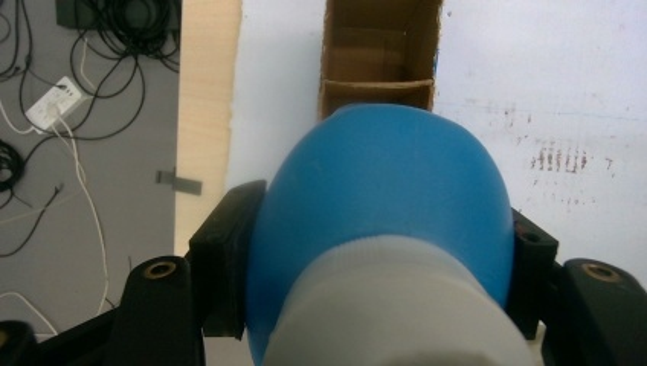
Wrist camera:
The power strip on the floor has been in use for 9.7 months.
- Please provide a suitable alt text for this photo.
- A black gripper holds a blue object with a whitish top above a table, with cables on the grey floor to the left.
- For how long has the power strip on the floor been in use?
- 9.7 months
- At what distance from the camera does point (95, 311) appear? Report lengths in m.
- 1.338 m
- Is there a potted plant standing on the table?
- No, there is no potted plant on the table.
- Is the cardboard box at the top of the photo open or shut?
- The cardboard box is open.
